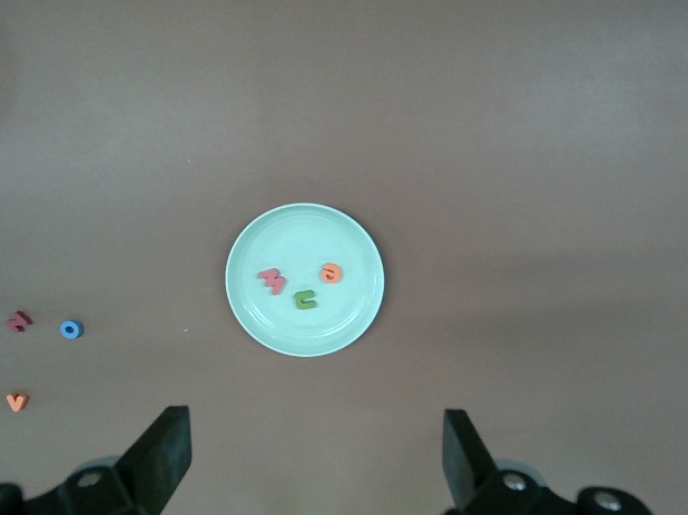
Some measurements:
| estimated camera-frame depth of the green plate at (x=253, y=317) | 563 millimetres. |
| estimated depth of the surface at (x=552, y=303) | 565 millimetres. |
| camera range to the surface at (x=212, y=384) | 596 millimetres. |
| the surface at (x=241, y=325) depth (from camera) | 579 millimetres. |
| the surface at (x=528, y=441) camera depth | 603 millimetres. |
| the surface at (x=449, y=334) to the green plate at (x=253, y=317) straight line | 261 millimetres. |
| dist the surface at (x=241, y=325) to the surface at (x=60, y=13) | 430 millimetres. |
